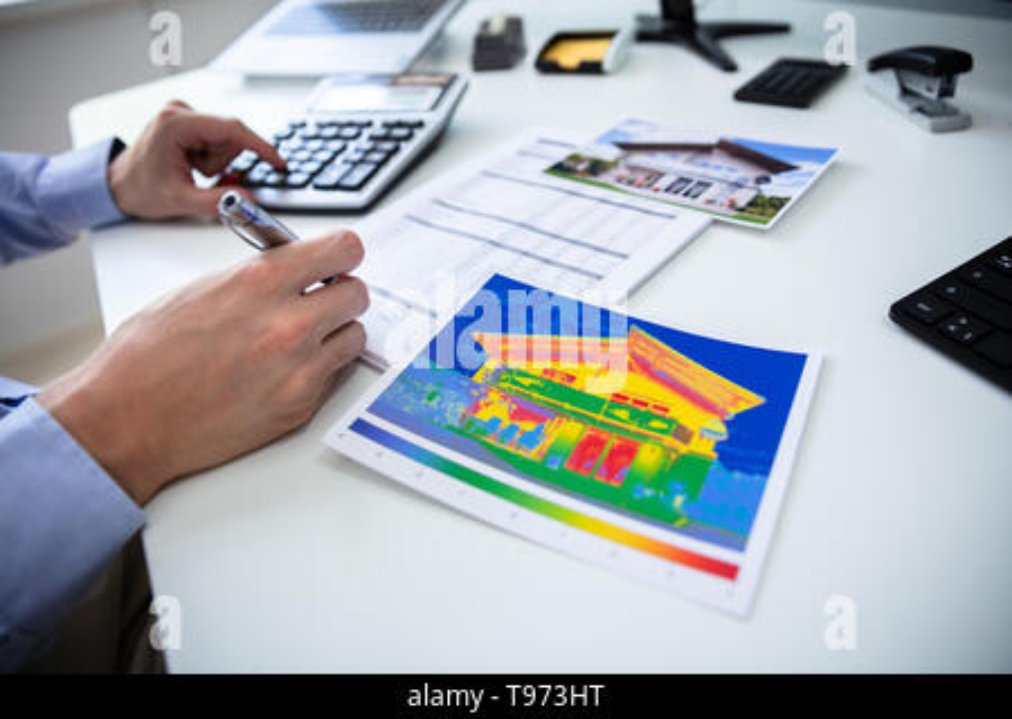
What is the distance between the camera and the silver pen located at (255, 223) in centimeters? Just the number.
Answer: 43.0
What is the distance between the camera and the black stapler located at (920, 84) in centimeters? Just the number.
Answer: 63.2
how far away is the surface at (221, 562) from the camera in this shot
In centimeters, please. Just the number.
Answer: 37.0
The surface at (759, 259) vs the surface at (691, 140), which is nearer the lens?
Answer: surface at (759, 259)
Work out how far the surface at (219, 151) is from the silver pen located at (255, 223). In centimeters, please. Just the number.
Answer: 23.8
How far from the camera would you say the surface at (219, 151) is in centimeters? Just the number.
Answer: 63.3
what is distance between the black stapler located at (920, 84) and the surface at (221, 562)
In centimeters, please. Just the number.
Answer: 59.1
